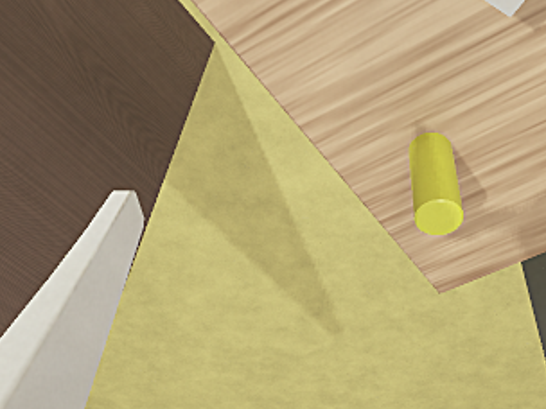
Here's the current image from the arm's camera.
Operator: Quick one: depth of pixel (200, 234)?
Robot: approximately 1.424 m
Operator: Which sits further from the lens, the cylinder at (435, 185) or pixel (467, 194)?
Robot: pixel (467, 194)
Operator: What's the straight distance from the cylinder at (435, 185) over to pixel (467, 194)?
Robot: approximately 0.067 m
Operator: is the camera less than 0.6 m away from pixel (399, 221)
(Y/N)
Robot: Y
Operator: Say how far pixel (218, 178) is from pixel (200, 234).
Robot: approximately 0.164 m
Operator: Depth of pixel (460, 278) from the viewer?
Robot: approximately 0.400 m
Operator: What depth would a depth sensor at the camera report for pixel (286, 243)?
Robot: approximately 1.417 m
